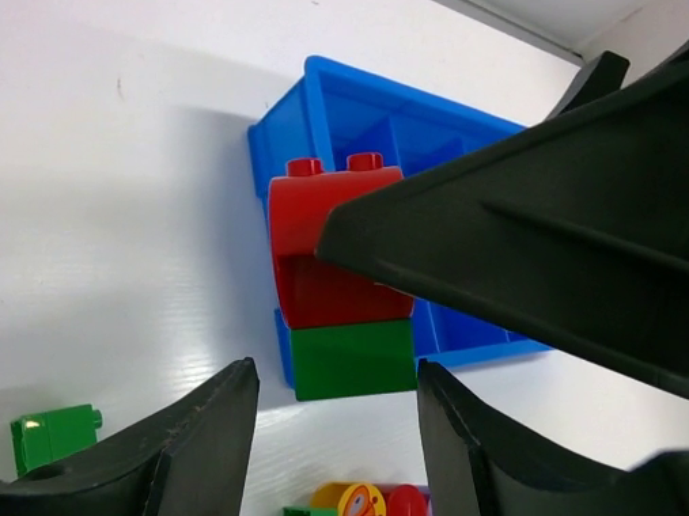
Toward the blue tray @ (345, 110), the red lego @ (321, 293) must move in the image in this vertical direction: up.
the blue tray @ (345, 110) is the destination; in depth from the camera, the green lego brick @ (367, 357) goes farther
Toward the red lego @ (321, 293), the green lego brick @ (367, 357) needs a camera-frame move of 1.1 centimetres left, 1.6 centimetres up and 0.8 centimetres back.
